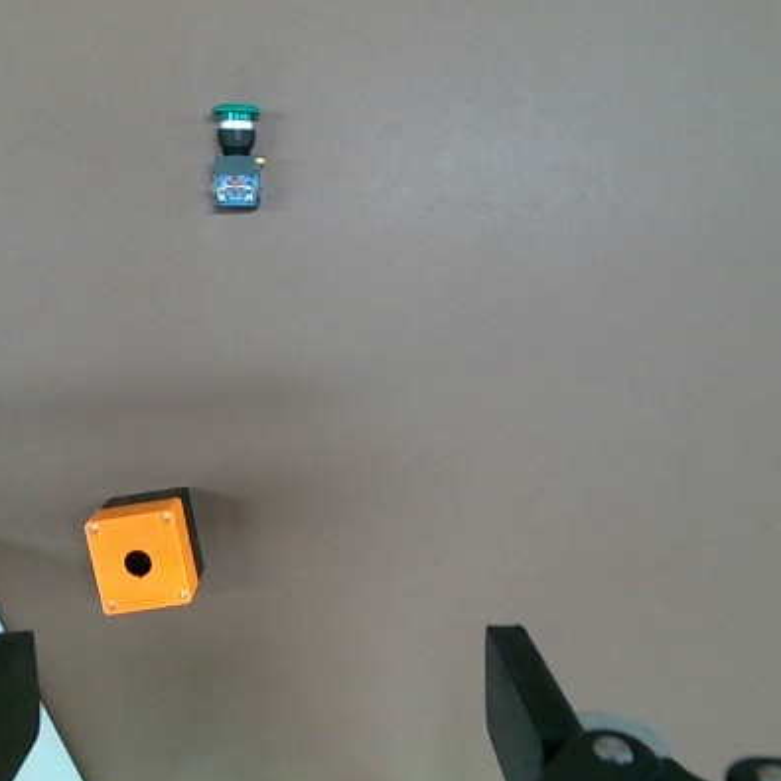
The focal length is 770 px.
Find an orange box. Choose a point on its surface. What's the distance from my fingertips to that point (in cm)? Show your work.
Where the fingertips would meet: pixel (261, 641), depth: about 16.4 cm
Orange box: pixel (142, 537), depth: about 59.6 cm
Forward = object depth - fingertip depth = 59.6 - 16.4 = 43.2 cm
Right of the fingertips: about -12.1 cm
Down from the fingertips: about 7.6 cm
Straight-line distance = sqrt(forward^2 + right^2 + down^2) = sqrt(43.2^2 + (-12.1)^2 + 7.6^2) = 45.5 cm
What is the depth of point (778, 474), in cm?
63.8
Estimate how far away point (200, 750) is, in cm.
69.4
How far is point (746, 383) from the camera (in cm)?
62.8
